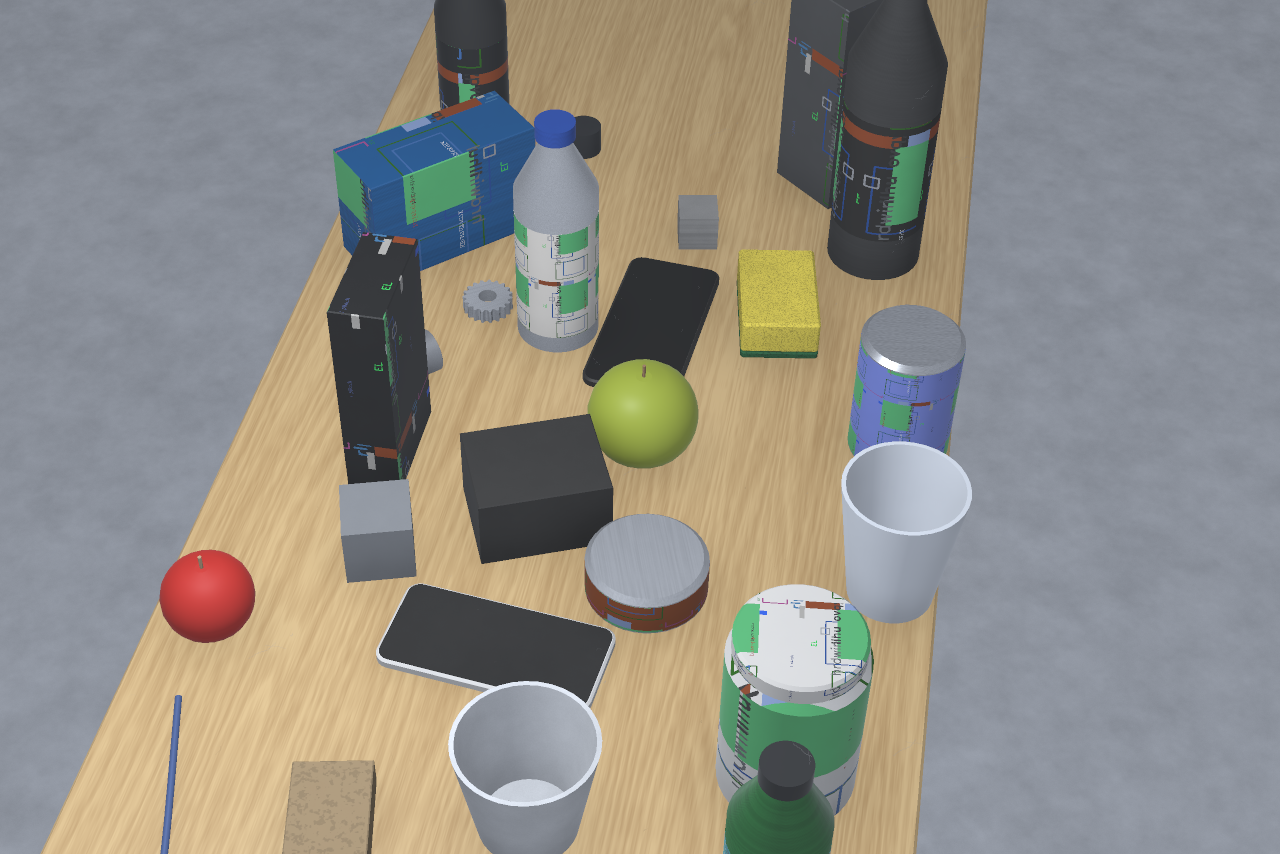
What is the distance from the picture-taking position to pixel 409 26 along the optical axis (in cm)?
313.9

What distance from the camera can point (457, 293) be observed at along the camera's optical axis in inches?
61.01

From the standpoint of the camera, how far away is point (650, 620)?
4.220ft

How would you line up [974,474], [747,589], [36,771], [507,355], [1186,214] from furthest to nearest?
[1186,214] → [974,474] → [36,771] → [507,355] → [747,589]

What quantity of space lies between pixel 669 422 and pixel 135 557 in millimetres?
1139

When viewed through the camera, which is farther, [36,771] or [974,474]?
[974,474]

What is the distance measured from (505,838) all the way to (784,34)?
37.33 inches

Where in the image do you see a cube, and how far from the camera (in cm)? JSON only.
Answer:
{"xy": [377, 530], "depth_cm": 129.9}

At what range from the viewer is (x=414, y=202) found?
151.8cm

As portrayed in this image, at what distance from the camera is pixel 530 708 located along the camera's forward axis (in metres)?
1.176

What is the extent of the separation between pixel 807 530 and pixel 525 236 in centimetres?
30.3

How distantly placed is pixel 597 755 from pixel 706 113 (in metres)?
0.774

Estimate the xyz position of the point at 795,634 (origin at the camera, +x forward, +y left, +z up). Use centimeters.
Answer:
(112.1, -9.0, -12.1)

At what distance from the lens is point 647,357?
148.7 centimetres

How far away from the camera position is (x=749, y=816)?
3.409ft

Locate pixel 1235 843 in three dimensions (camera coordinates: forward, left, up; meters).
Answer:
(2.044, -0.631, -0.442)

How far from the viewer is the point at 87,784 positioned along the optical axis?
3.954 ft

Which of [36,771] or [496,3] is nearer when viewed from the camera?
[496,3]
